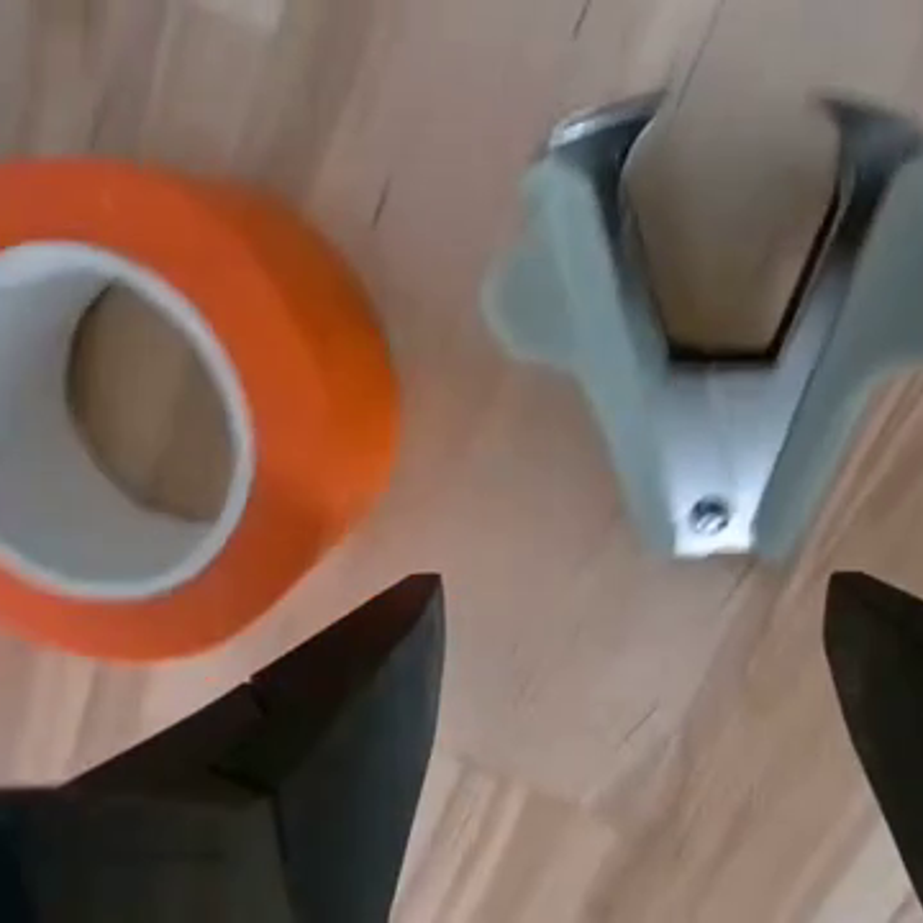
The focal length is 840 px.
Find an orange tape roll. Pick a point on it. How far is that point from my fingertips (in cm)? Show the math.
Where the fingertips would meet: at (651, 609), depth ≈ 10.9 cm
Orange tape roll: at (129, 585), depth ≈ 10.3 cm
Forward = object depth − fingertip depth = 10.3 − 10.9 = -0.6 cm
Right of the fingertips ≈ -6.5 cm
Down from the fingertips ≈ -0.4 cm
Distance = √(forward² + right² + down²) = √((-0.6)² + (-6.5)² + (-0.4)²) = 6.5 cm
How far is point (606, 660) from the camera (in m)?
0.127
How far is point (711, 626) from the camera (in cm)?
12.4
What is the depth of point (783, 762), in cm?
12.8
